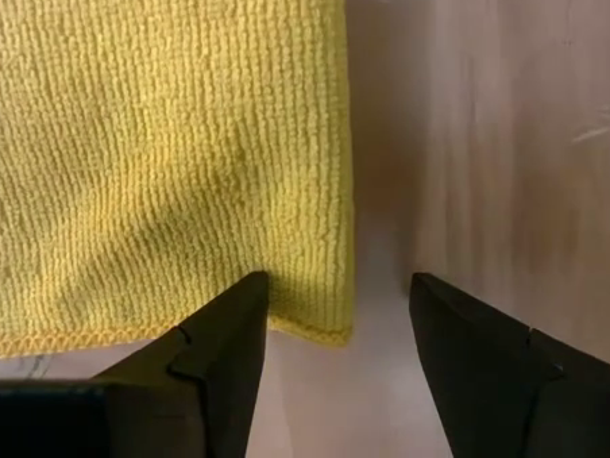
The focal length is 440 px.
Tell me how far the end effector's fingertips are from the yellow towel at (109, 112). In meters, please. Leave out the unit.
0.069
